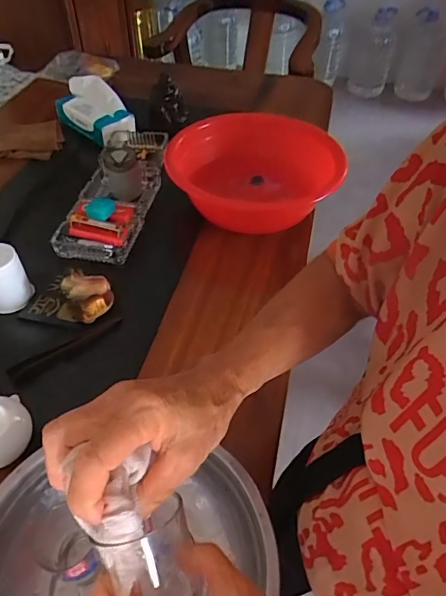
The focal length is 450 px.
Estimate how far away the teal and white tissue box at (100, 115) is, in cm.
97.8
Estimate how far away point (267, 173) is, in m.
0.747
